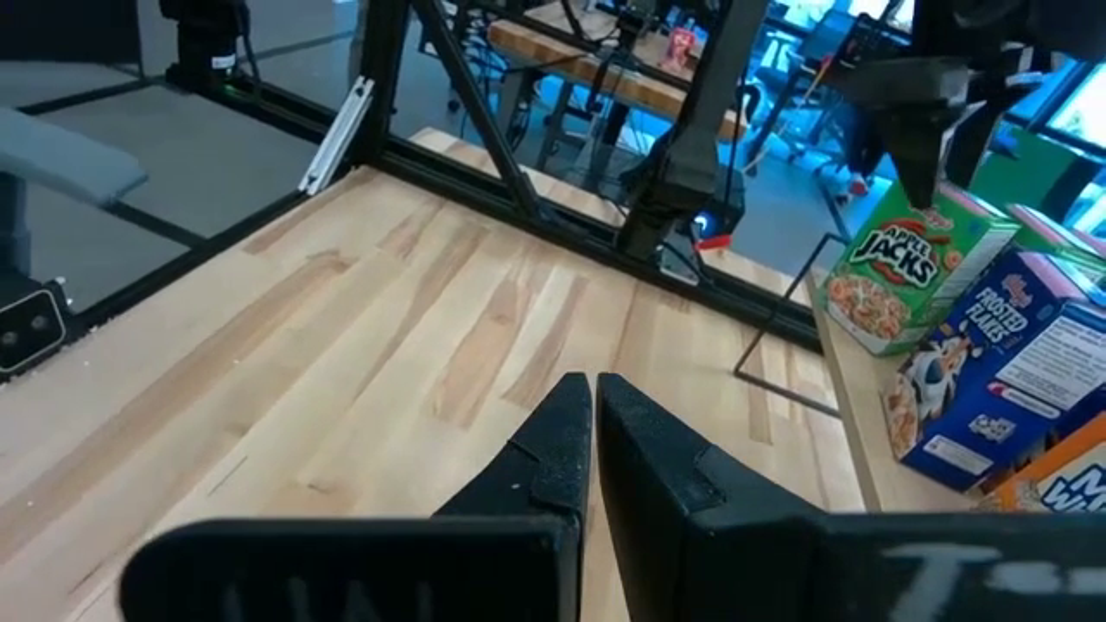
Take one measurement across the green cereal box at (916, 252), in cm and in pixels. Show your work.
True size ~ 12.5 cm
Opposite edges: (849, 331), (967, 194)
Apparent size = sqrt((967 - 849)**2 + (331 - 194)**2) = 181 px
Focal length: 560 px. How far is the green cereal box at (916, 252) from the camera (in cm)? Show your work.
Depth = focal length * true size / apparent size = 560 * 12.5 / 181 = 38.7 cm
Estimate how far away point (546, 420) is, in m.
0.083
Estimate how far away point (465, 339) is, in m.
0.525
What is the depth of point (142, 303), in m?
0.436
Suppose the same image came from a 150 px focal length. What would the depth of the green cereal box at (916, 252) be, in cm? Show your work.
Depth = focal length * true size / apparent size = 150 * 12.5 / 181 = 10.4 cm
